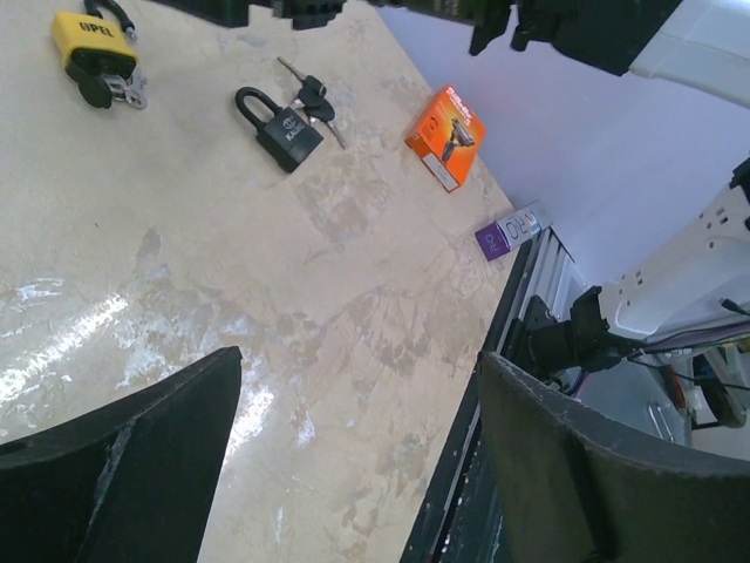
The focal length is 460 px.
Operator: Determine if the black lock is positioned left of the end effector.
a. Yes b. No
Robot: a
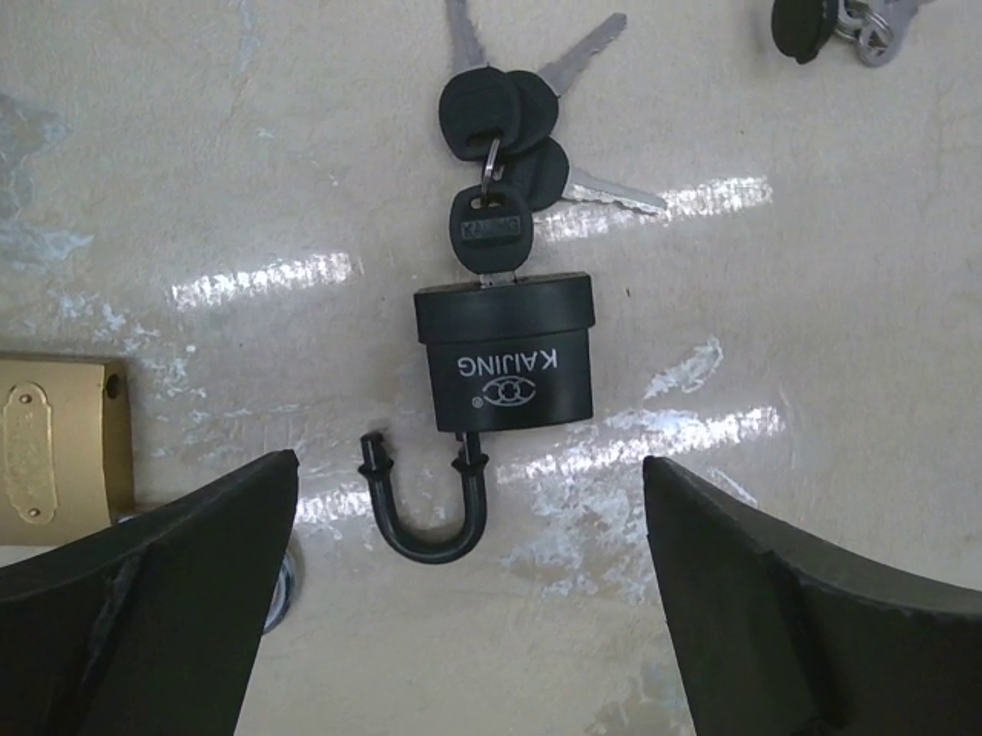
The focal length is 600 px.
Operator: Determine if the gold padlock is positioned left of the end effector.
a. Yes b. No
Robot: a
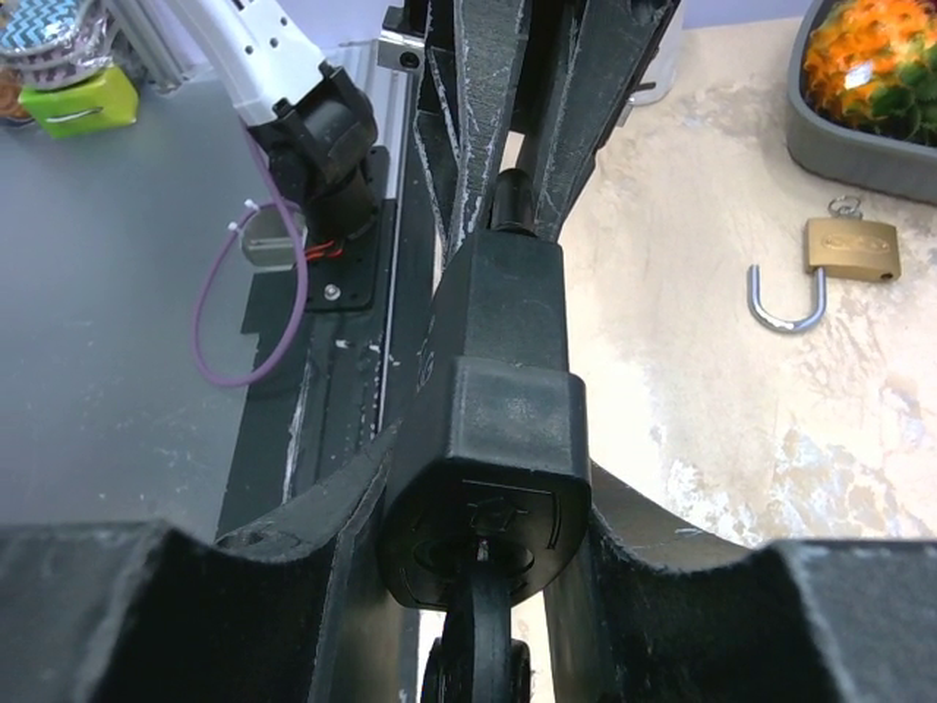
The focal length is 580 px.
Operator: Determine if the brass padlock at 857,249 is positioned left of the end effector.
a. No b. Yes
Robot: a
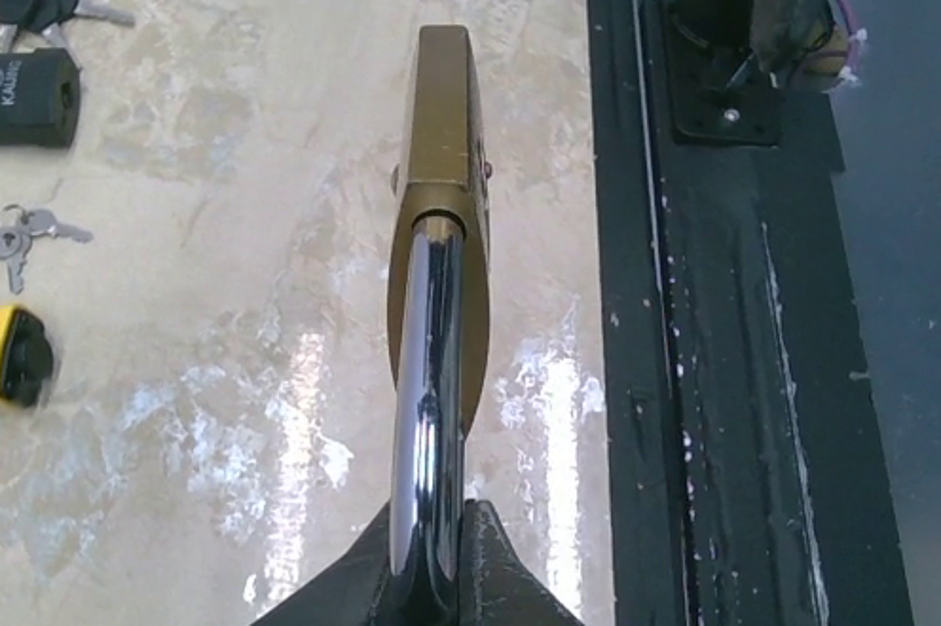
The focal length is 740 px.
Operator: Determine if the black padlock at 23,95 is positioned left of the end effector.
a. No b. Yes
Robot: b
